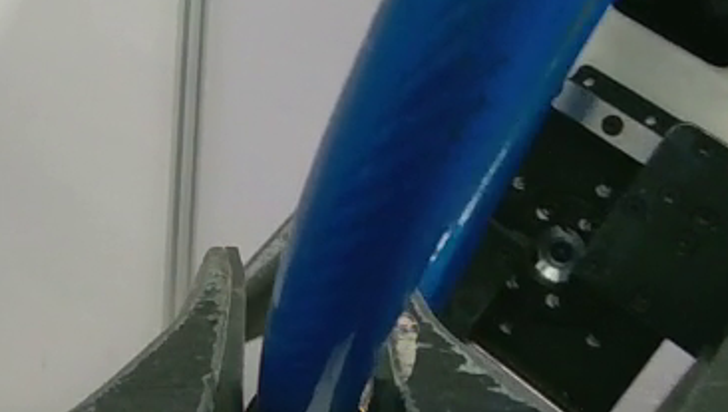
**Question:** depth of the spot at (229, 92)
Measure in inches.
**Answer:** 43 in.

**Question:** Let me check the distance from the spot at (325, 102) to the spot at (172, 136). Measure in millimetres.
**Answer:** 226 mm.

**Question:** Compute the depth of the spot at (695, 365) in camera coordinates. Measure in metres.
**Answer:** 0.20 m.

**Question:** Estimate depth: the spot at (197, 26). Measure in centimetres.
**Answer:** 111 cm.

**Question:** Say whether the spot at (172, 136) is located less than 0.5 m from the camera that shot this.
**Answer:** No.

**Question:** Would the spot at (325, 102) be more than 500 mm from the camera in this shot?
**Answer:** Yes.

